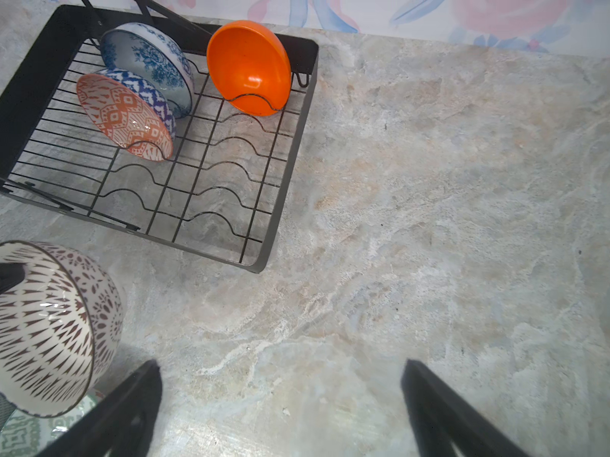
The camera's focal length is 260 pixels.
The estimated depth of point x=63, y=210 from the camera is 28.1 centimeters.
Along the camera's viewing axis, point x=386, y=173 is 35.9 centimeters out.
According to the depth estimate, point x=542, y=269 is 32.8 centimeters from the camera.
